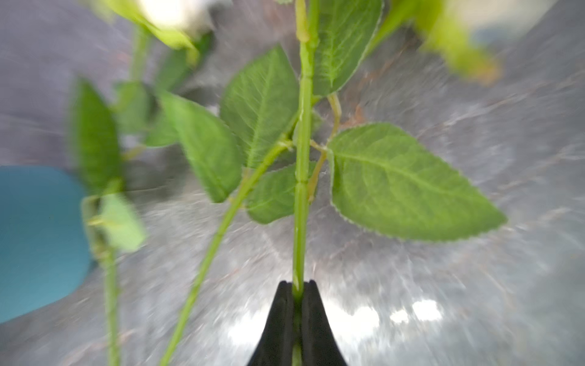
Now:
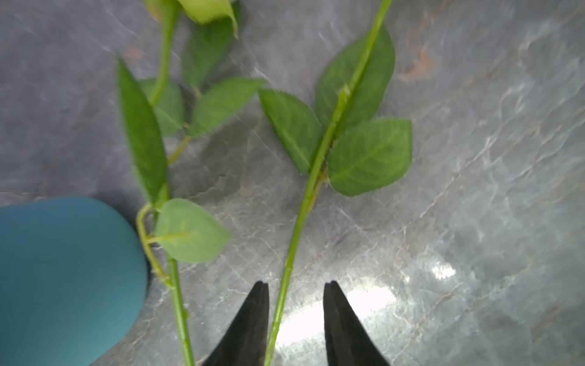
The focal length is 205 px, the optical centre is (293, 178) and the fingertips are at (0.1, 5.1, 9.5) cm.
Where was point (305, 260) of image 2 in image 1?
[225, 270]
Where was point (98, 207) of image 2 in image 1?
[65, 183]
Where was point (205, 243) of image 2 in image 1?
[131, 235]
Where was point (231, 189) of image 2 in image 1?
[177, 192]
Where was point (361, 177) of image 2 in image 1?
[277, 208]
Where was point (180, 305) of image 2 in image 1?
[112, 283]
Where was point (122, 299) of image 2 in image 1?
[68, 264]
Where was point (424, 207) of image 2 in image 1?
[335, 249]
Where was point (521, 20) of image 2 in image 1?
[451, 99]
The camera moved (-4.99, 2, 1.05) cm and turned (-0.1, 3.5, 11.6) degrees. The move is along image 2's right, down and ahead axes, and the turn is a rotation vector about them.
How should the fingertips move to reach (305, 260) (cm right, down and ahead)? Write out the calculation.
Match in image 1: (225, 270)
Lens distortion: small
Corrected for the turn = (225, 270) rotated by (0.1, -3.5, -11.6) degrees = (231, 285)
Parallax in x = 231 - 305 = -74 px
Pixels from centre = 231 - 293 = -62 px
Depth = (focal length × move right - pixels from centre × move ahead) / parallax = (205 × (-4.99) - (-62) × 1.05) / (-74) = (-1022.95 - (-65.1)) / (-74) = -957.85 / (-74) = 12.9 cm
Right of the camera ≈ 0.7 cm
Down from the camera ≈ 4.8 cm
Offset = (right, down, depth) - fingertips = (0.7, 4.8, 12.9) - (0.1, 5.1, 9.5) = (0.6, -0.3, 3.4) cm
Between the fingers? no
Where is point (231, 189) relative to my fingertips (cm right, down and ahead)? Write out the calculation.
Match in image 1: (177, 192)
Lens distortion: small
Corrected for the turn = (177, 192) rotated by (0.1, -3.5, -11.6) degrees = (165, 217)
Parallax in x = 165 - 231 = -66 px
Pixels from centre = 165 - 293 = -128 px
Depth = (focal length × move right - pixels from centre × move ahead) / parallax = (205 × (-4.99) - (-128) × 1.05) / (-66) = (-1022.95 - (-134.4)) / (-66) = -888.55 / (-66) = 13.5 cm
Right of the camera = (x - centre x) × depth / focal length = (231 - 293) × 13.5 / 205 = -4.1 cm
Down from the camera = (y - centre y) × depth / focal length = (189 - 178) × 13.5 / 205 = 0.7 cm
Offset = (right, down, depth) - fingertips = (-4.1, 0.7, 13.5) - (0.1, 5.1, 9.5) = (-4.2, -4.4, 4.0) cm
Between the fingers? no
